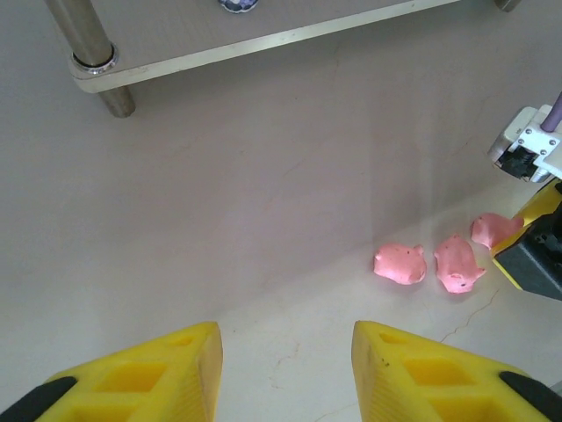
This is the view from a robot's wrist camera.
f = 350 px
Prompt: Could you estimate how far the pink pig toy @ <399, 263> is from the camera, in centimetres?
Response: 27.6 cm

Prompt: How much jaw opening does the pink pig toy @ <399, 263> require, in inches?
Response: 1.6 in

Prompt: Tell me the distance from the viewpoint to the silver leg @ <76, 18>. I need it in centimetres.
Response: 20.4 cm

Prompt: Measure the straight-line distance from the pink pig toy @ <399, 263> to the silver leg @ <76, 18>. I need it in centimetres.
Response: 27.7 cm

